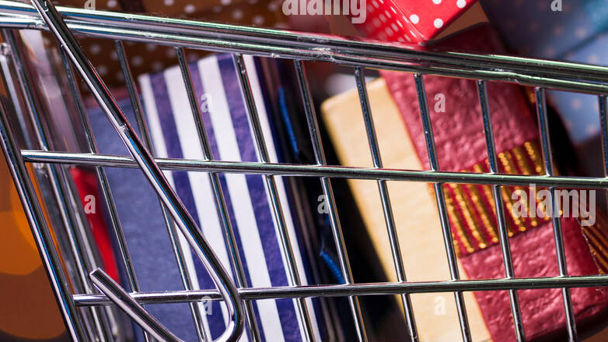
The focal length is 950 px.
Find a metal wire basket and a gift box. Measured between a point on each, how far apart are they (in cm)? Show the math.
Metal wire basket: pixel (232, 290), depth ≈ 16.8 cm
Gift box: pixel (465, 204), depth ≈ 19.7 cm
Offset across the image ≈ 4.7 cm
Depth offset = 19.7 − 16.8 = 2.9 cm
Straight-line distance = √(offset across the image² + depth offset²) = √(4.7² + 2.9²) = 5.5 cm
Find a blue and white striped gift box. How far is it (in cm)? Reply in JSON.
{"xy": [203, 201], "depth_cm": 19.6}
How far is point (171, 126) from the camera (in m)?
0.20
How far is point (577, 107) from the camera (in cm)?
20.2
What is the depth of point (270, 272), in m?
0.20
